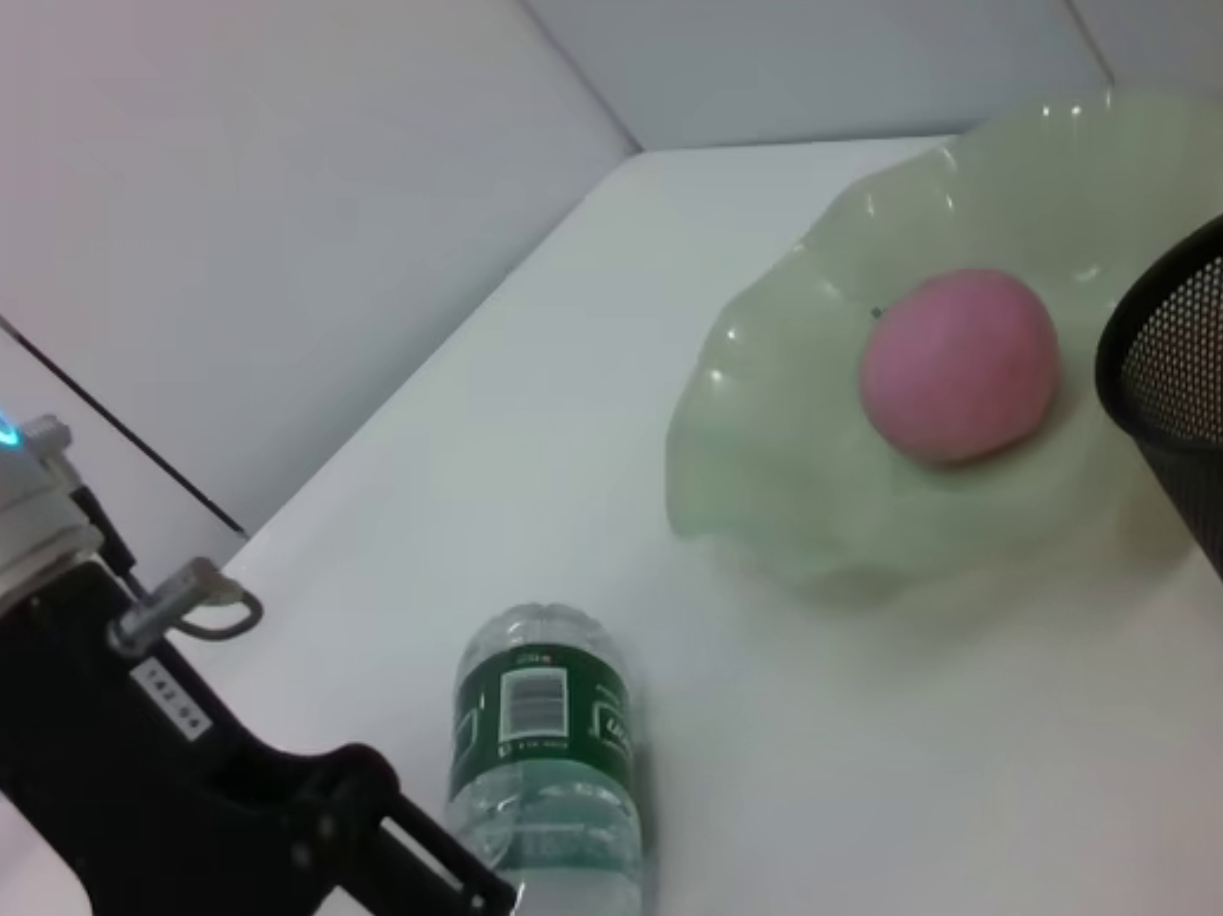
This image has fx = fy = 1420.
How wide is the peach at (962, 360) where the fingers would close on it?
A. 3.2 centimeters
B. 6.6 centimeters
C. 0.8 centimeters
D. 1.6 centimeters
B. 6.6 centimeters
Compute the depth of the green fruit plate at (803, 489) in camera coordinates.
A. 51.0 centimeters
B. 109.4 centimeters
A. 51.0 centimeters
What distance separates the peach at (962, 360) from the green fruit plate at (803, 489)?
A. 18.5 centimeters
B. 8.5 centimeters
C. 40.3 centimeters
B. 8.5 centimeters
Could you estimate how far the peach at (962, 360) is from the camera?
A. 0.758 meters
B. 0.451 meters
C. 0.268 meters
B. 0.451 meters
